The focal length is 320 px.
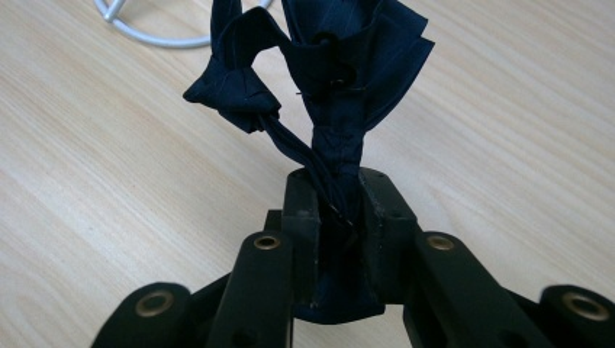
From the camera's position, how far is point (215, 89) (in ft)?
0.298

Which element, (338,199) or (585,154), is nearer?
(338,199)

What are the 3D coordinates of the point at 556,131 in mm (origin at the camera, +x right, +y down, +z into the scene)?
(164, -29, 205)

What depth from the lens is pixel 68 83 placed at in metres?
0.205

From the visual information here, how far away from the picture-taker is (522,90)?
211 millimetres

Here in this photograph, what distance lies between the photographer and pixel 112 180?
192 millimetres

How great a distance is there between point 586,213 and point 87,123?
318 mm

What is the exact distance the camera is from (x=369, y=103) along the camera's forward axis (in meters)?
0.091

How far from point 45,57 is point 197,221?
154mm

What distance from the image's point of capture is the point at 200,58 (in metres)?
0.211

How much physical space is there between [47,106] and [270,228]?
0.204m

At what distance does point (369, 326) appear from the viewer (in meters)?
0.175

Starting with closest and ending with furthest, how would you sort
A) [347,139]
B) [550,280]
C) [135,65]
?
[347,139] < [550,280] < [135,65]

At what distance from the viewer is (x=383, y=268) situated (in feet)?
0.257

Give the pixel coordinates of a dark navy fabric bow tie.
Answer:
(327, 80)

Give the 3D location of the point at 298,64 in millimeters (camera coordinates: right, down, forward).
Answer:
(-2, -29, 84)

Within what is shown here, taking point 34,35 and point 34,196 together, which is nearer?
point 34,196

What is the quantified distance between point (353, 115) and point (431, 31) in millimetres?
172
